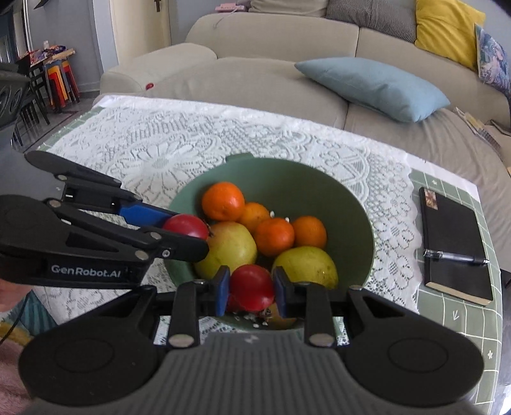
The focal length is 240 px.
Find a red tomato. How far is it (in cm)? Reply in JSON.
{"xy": [251, 284], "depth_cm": 13.5}
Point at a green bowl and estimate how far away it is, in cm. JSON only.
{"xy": [291, 189], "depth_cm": 28.4}
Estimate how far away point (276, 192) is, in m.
0.292
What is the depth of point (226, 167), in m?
0.269
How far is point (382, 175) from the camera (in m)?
0.396
